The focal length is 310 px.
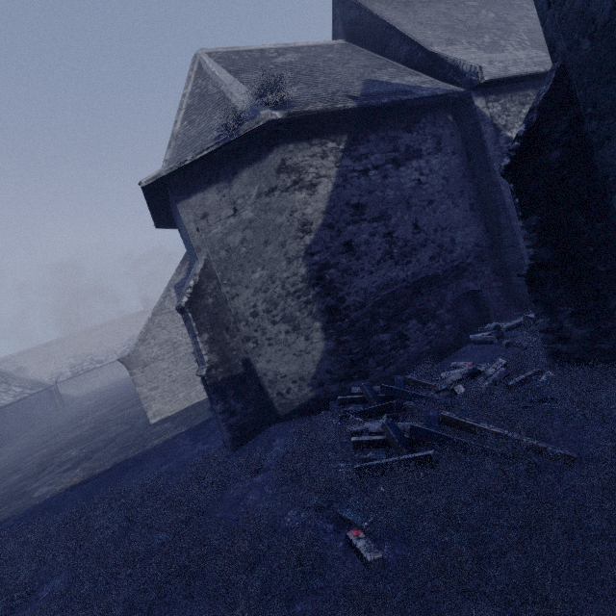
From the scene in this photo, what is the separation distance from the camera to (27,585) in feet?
18.1

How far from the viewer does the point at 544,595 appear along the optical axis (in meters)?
2.61

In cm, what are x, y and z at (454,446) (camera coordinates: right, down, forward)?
(219, 206, 459)

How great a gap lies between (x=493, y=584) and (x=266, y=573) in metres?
2.61

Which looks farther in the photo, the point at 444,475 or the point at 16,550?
the point at 16,550

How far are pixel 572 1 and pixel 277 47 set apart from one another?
10.00 meters

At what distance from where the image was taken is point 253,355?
859 cm

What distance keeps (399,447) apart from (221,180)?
724 cm

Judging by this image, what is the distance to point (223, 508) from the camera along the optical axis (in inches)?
230

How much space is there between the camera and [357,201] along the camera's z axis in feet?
26.2

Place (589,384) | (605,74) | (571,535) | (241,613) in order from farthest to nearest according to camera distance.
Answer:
1. (589,384)
2. (605,74)
3. (241,613)
4. (571,535)

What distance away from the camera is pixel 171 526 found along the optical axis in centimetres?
546

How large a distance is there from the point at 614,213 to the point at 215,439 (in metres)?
10.2

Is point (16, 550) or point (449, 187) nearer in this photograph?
point (16, 550)

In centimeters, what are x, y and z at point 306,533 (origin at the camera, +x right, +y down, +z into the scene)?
(-2, 307, 418)

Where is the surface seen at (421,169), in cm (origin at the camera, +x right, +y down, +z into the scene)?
(324, -396, 882)

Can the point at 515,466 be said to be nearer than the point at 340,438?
Yes

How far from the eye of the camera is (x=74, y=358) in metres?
44.8

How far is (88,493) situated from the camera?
8.94 meters

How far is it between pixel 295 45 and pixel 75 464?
59.4ft

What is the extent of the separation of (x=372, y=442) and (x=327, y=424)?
1515mm

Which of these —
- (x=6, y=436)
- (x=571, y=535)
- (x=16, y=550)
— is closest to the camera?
(x=571, y=535)

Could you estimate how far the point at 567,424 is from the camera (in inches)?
177
